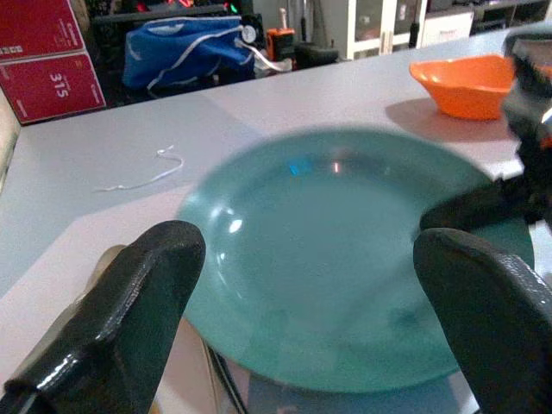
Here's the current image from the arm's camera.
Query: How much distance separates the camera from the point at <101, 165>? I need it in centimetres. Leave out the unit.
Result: 42.6
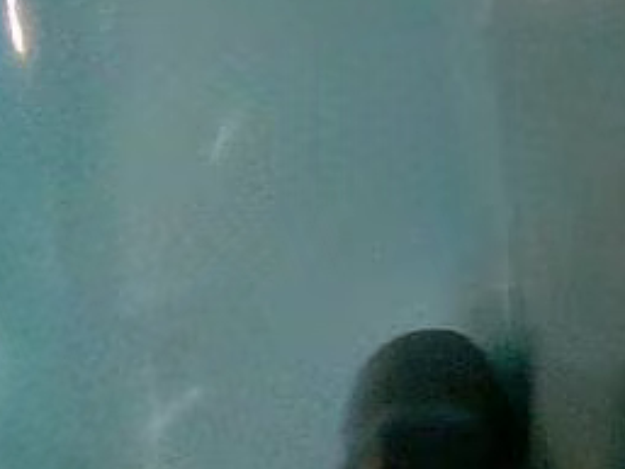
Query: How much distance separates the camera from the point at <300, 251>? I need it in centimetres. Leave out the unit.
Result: 12.7
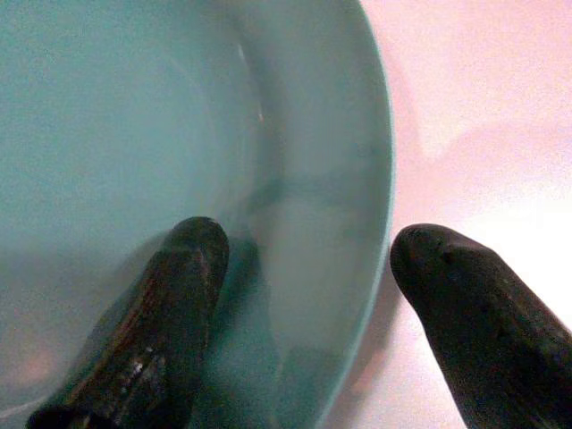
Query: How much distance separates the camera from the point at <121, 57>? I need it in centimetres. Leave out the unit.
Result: 11.6
